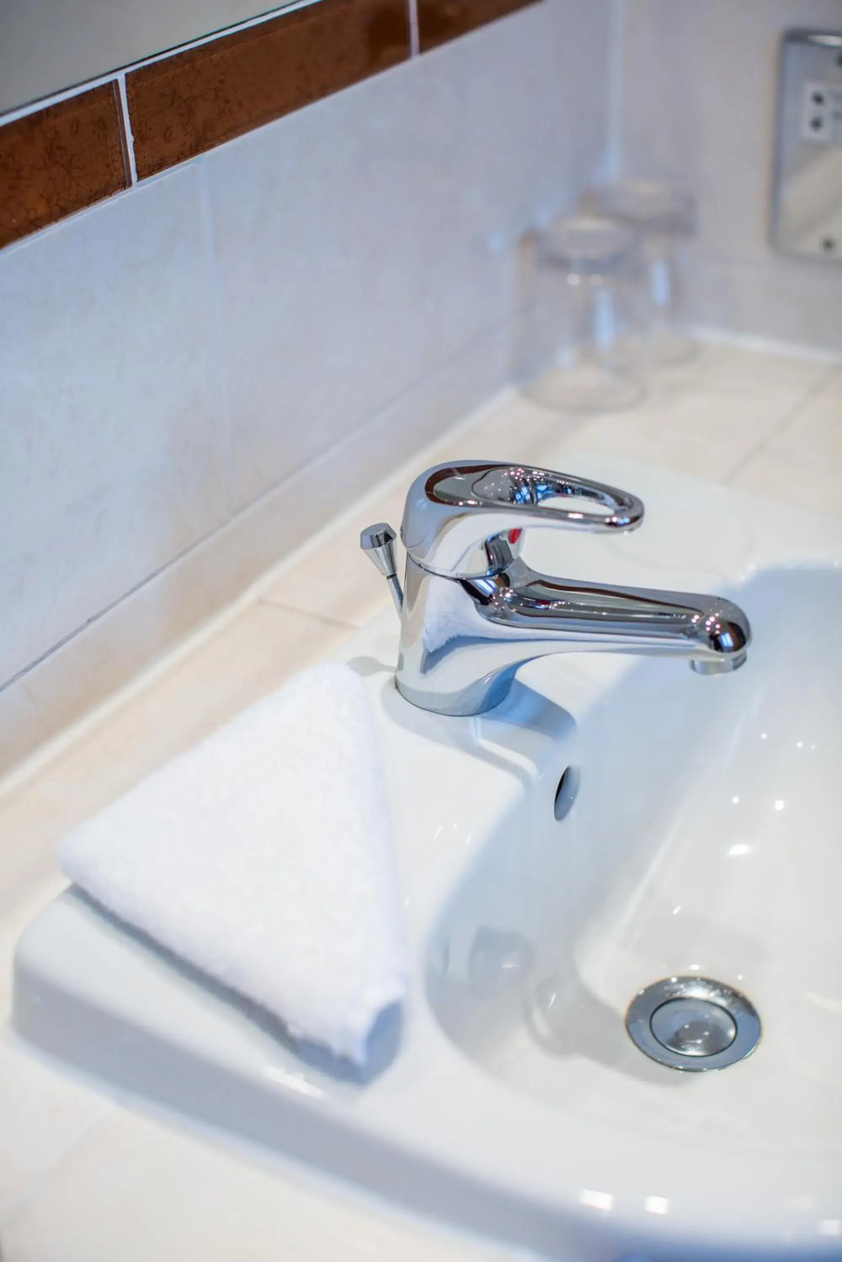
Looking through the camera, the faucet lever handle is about 86 cm away.
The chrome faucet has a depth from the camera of 88 cm.
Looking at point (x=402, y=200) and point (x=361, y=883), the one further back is point (x=402, y=200).
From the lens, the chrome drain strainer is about 93 cm away.
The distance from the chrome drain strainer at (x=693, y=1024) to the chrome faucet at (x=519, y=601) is 20 cm.
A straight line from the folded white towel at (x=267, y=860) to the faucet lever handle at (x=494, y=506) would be 17 cm long.
